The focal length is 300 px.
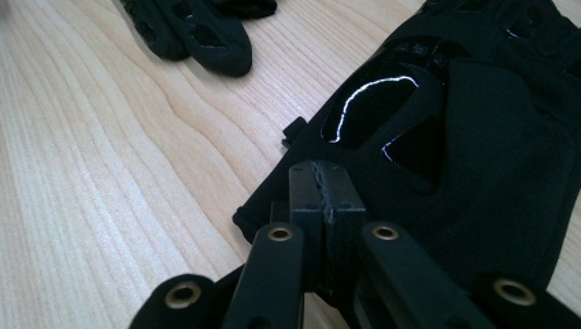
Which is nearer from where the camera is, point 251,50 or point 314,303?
point 314,303

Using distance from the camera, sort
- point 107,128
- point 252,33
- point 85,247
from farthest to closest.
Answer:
point 252,33 → point 107,128 → point 85,247

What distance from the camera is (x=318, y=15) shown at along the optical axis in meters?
0.171

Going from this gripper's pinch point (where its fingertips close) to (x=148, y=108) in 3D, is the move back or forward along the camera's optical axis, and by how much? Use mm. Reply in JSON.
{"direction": "forward", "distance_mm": 28}

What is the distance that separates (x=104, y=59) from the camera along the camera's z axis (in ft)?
0.512

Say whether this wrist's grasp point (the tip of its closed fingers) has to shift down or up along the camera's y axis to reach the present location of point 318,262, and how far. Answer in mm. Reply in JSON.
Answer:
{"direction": "down", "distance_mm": 18}

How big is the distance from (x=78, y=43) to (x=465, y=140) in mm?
196

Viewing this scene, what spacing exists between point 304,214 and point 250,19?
13.8 centimetres

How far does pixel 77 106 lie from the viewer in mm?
141

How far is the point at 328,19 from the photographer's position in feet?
0.555

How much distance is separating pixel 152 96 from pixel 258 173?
0.222 ft

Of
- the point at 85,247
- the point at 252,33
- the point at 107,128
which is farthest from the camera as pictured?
the point at 252,33

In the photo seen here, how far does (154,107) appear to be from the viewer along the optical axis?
14.0cm

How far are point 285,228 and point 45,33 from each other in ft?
0.621

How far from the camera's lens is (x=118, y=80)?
149 mm

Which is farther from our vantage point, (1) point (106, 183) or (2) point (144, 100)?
(2) point (144, 100)

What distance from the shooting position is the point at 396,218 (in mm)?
96

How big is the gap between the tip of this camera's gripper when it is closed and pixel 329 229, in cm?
4.1

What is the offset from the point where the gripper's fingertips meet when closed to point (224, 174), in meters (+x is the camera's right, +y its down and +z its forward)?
(-0.036, -0.002, 0.011)

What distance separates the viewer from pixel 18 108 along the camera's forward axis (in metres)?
0.141

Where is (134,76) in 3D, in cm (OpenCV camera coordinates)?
(-7.9, -4.5, 15.0)

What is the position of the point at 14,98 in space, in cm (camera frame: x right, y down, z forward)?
(-13.4, -3.2, 14.4)

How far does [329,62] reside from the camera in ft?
0.504

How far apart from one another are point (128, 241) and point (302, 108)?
0.091m

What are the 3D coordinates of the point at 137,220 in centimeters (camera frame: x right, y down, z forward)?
(-5.9, 2.2, 11.5)

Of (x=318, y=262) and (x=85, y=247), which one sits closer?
(x=318, y=262)

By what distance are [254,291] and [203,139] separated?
0.305ft
